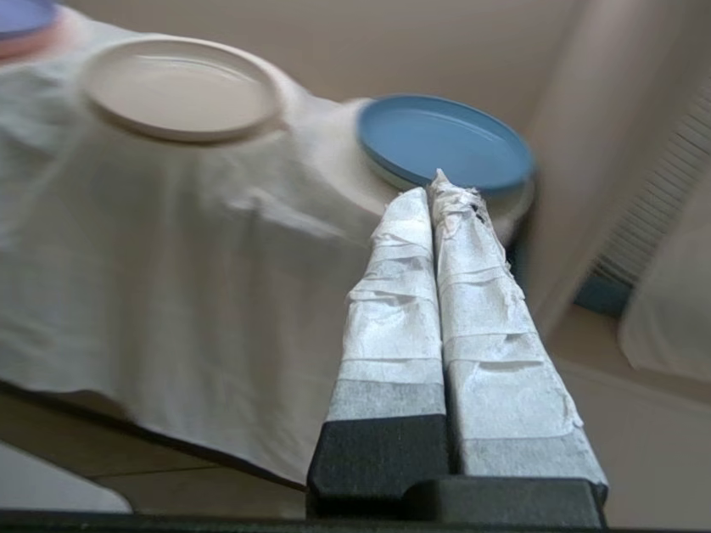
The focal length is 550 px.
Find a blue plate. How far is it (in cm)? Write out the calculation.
Location: (422, 132)
Endpoints: (358, 129), (532, 158)
Size in the image = √((532 − 358)² + (158 − 129)²) = 176 px
Real size ≈ 19.1 cm
Depth = focal length × real size ÷ size in the image = 550 × 19.1 ÷ 176 = 59.7 cm
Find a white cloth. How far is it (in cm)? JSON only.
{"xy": [98, 260], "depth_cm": 53.1}
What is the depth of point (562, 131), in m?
0.571
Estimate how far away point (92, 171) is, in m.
0.517
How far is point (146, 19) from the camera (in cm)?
79.6
